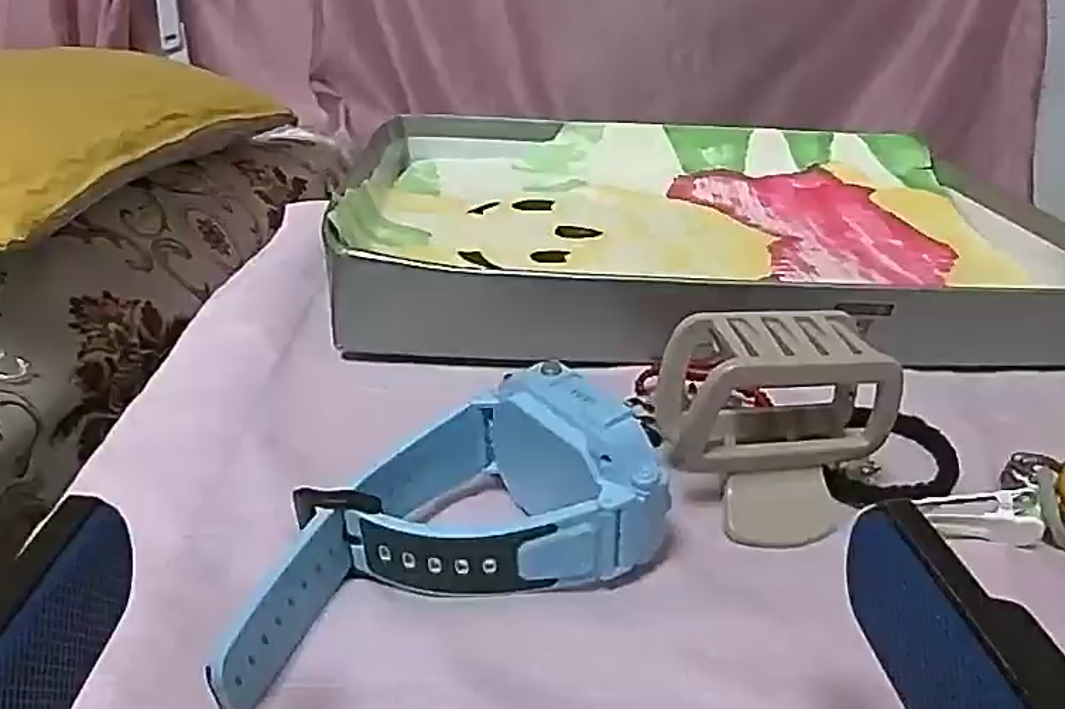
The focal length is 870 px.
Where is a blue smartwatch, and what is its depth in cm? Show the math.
Position in the image: (578, 465)
Edge pixels: (263, 587), (650, 444)
Size in pixels = sqrt((650 - 263)**2 + (587 - 444)**2) = 413 px
Actual size ~ 8.7 cm
Distance = focal length * actual size / size in pixels = 870 * 8.7 / 413 = 18.3 cm
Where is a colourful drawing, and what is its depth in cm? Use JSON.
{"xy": [735, 204], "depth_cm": 47.3}
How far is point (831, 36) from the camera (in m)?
1.33
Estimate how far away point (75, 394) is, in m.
0.54
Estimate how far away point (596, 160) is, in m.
0.50
